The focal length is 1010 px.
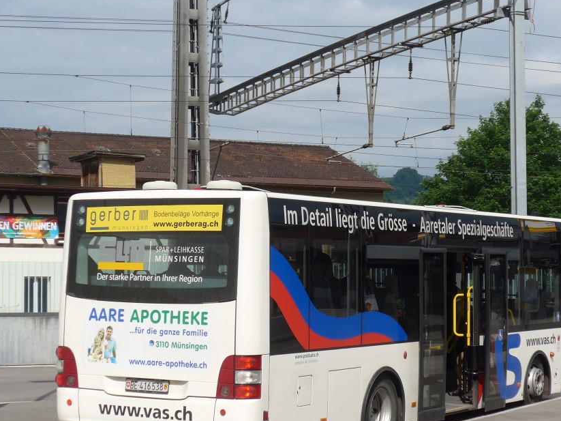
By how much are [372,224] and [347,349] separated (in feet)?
5.16

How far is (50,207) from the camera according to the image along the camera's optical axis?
42225mm

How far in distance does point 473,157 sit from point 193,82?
40596 millimetres

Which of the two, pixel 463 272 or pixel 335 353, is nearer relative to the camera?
pixel 335 353

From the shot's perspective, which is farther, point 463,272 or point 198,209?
point 463,272

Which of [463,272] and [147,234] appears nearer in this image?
[147,234]

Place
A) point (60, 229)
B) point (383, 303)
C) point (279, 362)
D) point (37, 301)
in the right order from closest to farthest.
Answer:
point (279, 362) < point (383, 303) < point (37, 301) < point (60, 229)

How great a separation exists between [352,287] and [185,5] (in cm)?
1463

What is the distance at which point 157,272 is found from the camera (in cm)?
1024

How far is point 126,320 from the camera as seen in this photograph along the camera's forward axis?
10.3 meters

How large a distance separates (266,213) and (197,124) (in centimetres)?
1522

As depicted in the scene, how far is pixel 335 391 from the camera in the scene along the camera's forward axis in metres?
10.8

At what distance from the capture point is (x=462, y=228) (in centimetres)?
1365

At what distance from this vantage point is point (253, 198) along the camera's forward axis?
987 centimetres

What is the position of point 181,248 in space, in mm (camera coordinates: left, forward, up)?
(983, 10137, -380)

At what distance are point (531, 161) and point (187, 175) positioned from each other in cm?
4087

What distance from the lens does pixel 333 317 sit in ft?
35.5

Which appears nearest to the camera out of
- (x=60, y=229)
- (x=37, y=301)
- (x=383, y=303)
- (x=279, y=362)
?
(x=279, y=362)

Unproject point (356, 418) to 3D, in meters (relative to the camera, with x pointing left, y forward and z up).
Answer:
(-0.84, 11.16, -2.30)

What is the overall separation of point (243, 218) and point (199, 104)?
587 inches

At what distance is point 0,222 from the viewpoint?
4156 cm

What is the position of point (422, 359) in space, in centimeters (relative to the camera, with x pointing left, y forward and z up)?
(-176, 1248, -184)

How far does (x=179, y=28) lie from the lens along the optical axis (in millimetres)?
24383
